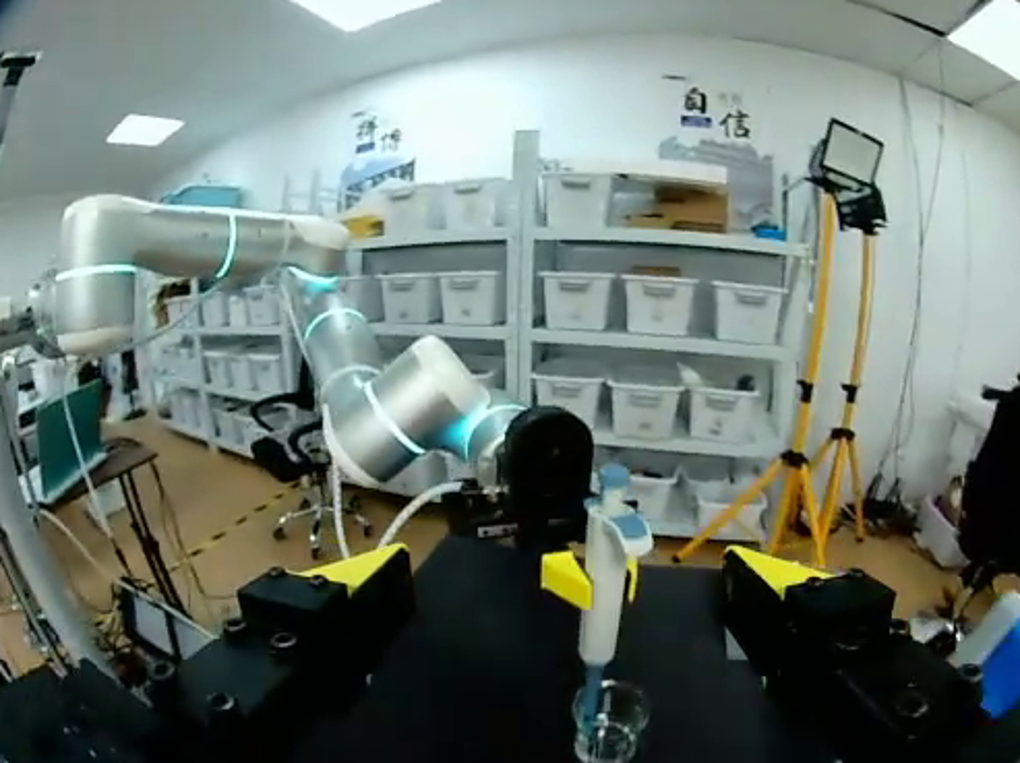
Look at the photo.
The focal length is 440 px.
Let me know whether the white box seen at [576, 298] exceeds 1.6 feet in width.
no
How far away does the white box seen at [576, 298] sit from the point where this was shot? Answer in feet.
5.6 feet
